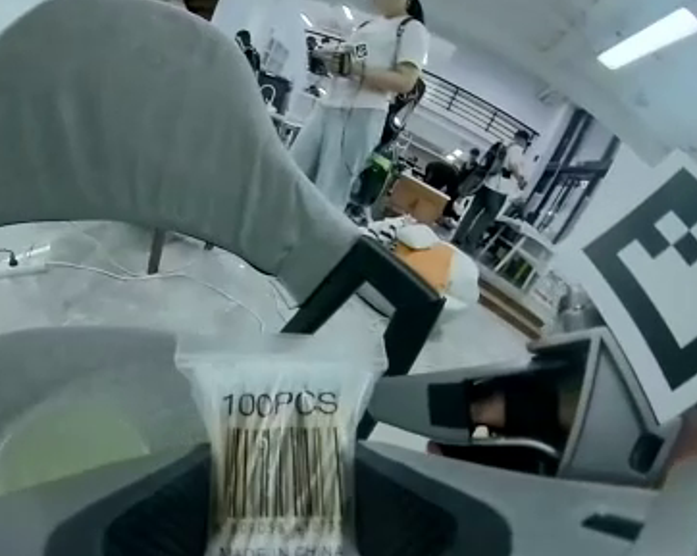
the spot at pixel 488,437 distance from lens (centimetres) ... 11
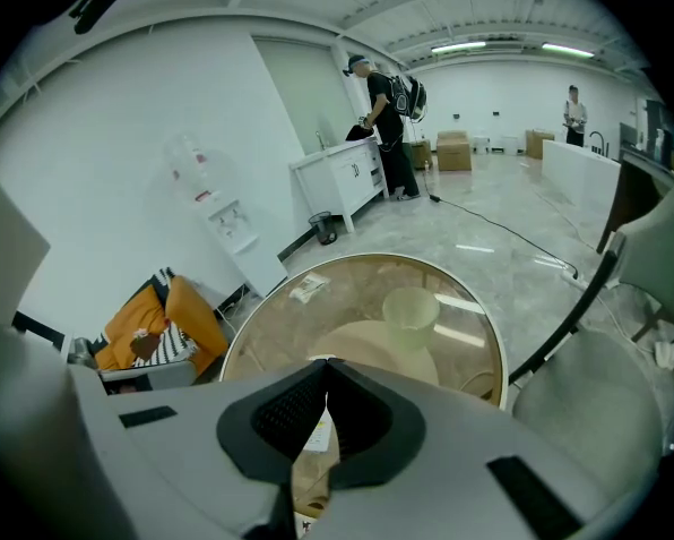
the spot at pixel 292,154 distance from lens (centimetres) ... 155
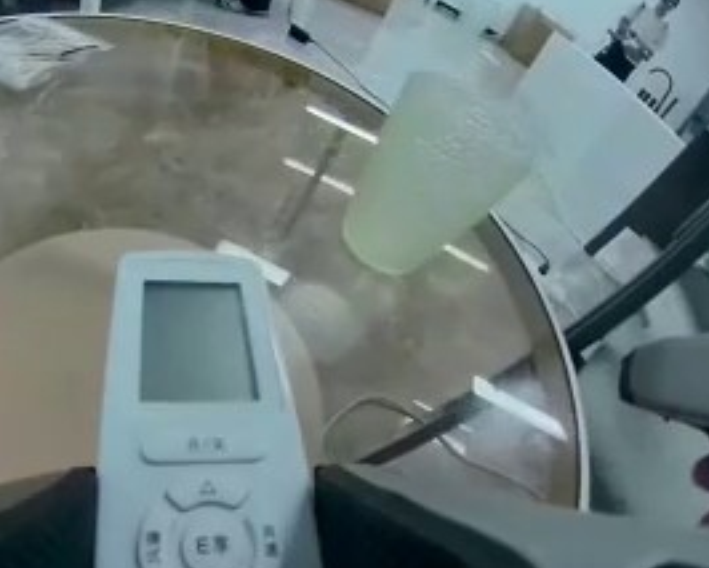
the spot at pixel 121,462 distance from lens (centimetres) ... 8
